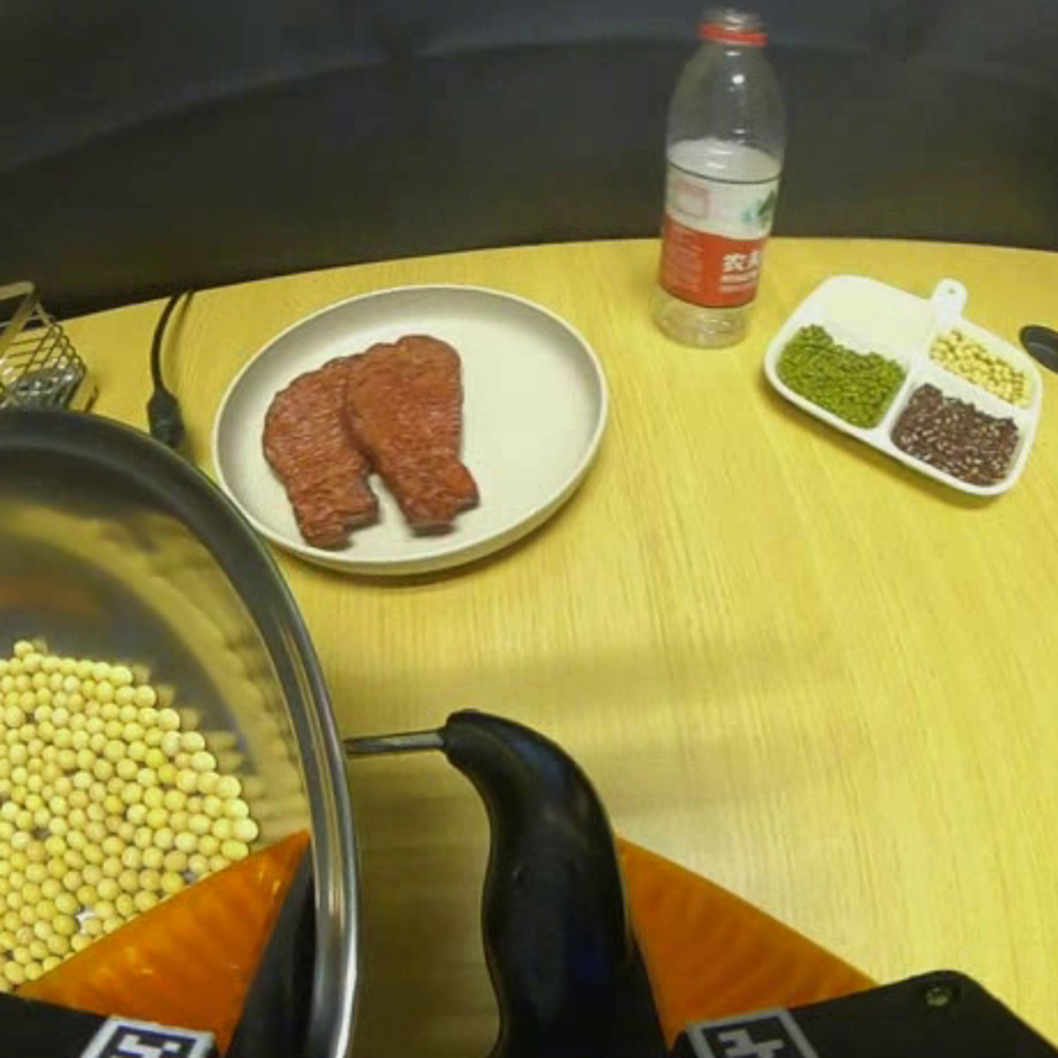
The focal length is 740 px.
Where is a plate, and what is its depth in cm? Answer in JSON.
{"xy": [534, 392], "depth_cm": 39.5}
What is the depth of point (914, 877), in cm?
21.6
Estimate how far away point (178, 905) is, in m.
0.105
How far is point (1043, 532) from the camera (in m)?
0.292
